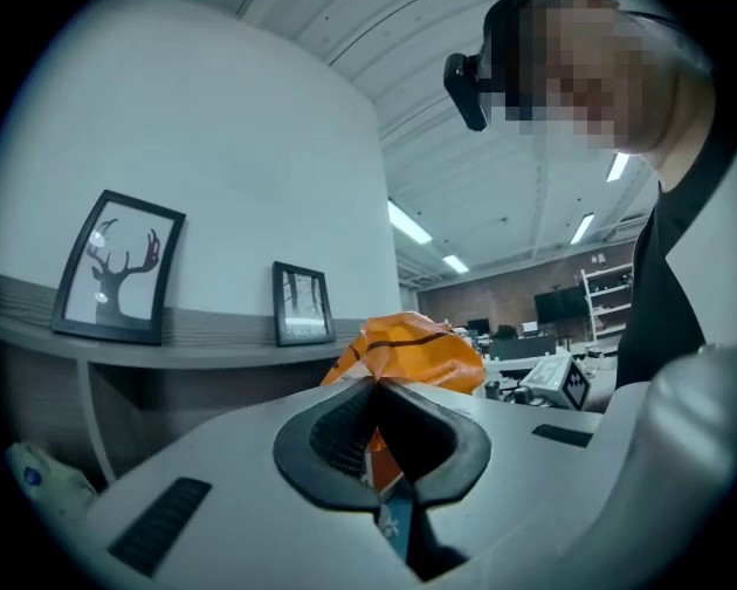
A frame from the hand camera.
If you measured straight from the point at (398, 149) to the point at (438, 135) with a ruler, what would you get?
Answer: 39.5 centimeters
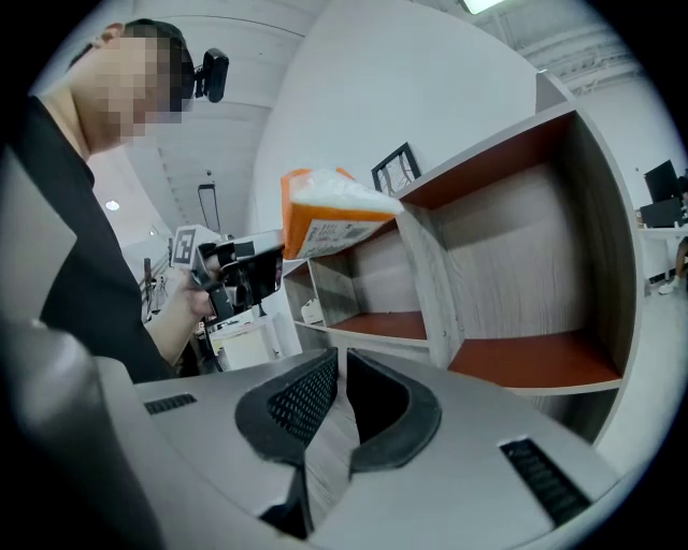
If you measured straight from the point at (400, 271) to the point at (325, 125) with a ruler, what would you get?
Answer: 61.1 centimeters
